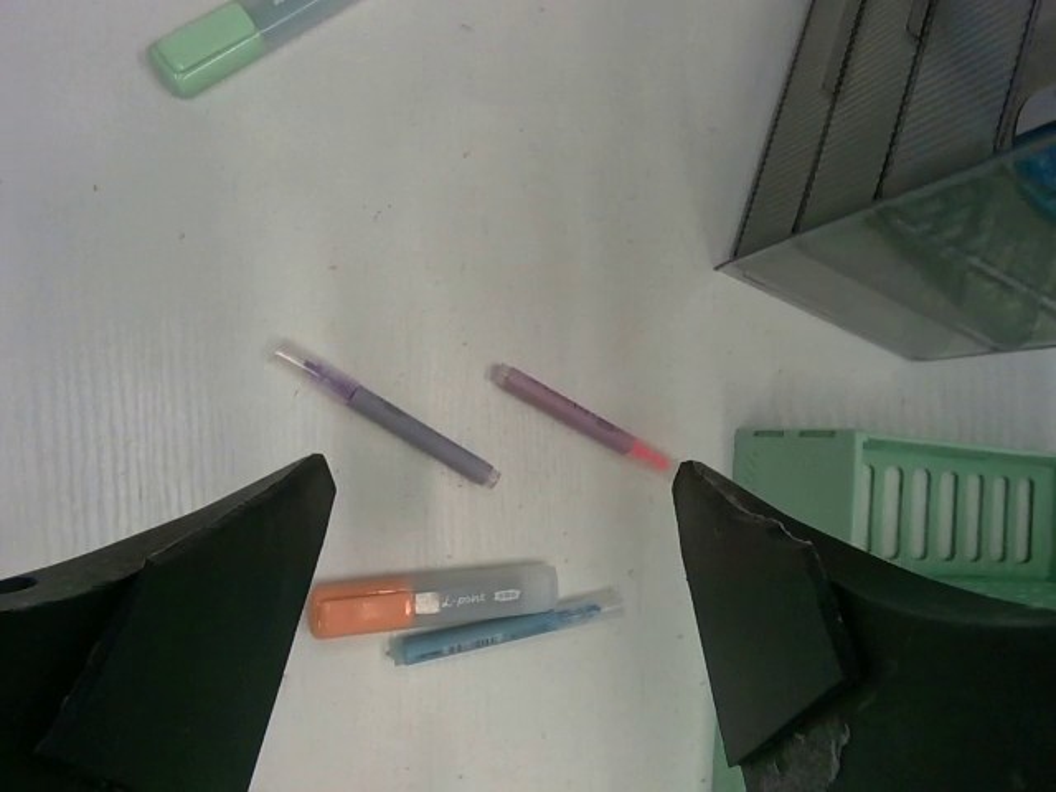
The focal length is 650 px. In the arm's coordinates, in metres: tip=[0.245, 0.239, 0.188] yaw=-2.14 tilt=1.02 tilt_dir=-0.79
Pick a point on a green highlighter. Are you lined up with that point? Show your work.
Green highlighter: at (225, 40)
Going straight down, the gripper lands at: (395, 469)
Offset right in the image ≈ -0.083 m
Offset up in the image ≈ 0.187 m
Image right, in the arm's axes = (cos(yaw), sin(yaw)) = (cos(-2.14), sin(-2.14)) = (-0.539, -0.842)
Image up, in the arm's axes = (-sin(yaw), cos(yaw)) = (0.842, -0.539)
Move = offset right × image right + offset up × image up = -0.083 × (-0.539, -0.842) + 0.187 × (0.842, -0.539) = (0.202, -0.031) m
New position = tip + move = (0.245, 0.239) + (0.202, -0.031) = (0.447, 0.208) m
Distance to move = √(0.202² + (-0.031)²) = 0.204 m
Lined up (within 0.02 m)? 0.204 ≥ 0.02, so no
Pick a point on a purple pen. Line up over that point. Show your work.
Purple pen: at (324, 375)
Going straight down, the gripper lands at: (395, 469)
Offset right in the image ≈ -0.035 m
Offset up in the image ≈ 0.043 m
Image right, in the arm's axes = (cos(yaw), sin(yaw)) = (cos(-2.14), sin(-2.14)) = (-0.539, -0.842)
Image up, in the arm's axes = (-sin(yaw), cos(yaw)) = (0.842, -0.539)
Move = offset right × image right + offset up × image up = -0.035 × (-0.539, -0.842) + 0.043 × (0.842, -0.539) = (0.055, 0.006) m
New position = tip + move = (0.245, 0.239) + (0.055, 0.006) = (0.300, 0.245) m
Distance to move = √(0.055² + 0.006²) = 0.055 m
Lined up already (within 0.02 m)? 0.055 ≥ 0.02, so no
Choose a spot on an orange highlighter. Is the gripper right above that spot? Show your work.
Orange highlighter: at (441, 598)
Going straight down, the gripper lands at: (395, 469)
Offset right in the image ≈ 0.022 m
Offset up in the image ≈ -0.060 m
Image right, in the arm's axes = (cos(yaw), sin(yaw)) = (cos(-2.14), sin(-2.14)) = (-0.539, -0.842)
Image up, in the arm's axes = (-sin(yaw), cos(yaw)) = (0.842, -0.539)
Move = offset right × image right + offset up × image up = 0.022 × (-0.539, -0.842) + (-0.060) × (0.842, -0.539) = (-0.062, 0.014) m
New position = tip + move = (0.245, 0.239) + (-0.062, 0.014) = (0.183, 0.253) m
Distance to move = √((-0.062)² + 0.014²) = 0.064 m
Lined up (within 0.02 m)? 0.064 ≥ 0.02, so no
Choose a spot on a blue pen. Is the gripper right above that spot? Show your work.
Blue pen: at (434, 644)
Going straight down, the gripper lands at: (395, 469)
Offset right in the image ≈ 0.020 m
Offset up in the image ≈ -0.082 m
Image right, in the arm's axes = (cos(yaw), sin(yaw)) = (cos(-2.14), sin(-2.14)) = (-0.539, -0.842)
Image up, in the arm's axes = (-sin(yaw), cos(yaw)) = (0.842, -0.539)
Move = offset right × image right + offset up × image up = 0.020 × (-0.539, -0.842) + (-0.082) × (0.842, -0.539) = (-0.080, 0.027) m
New position = tip + move = (0.245, 0.239) + (-0.080, 0.027) = (0.165, 0.266) m
Distance to move = √((-0.080)² + 0.027²) = 0.084 m
Lined up (within 0.02 m)? 0.084 ≥ 0.02, so no
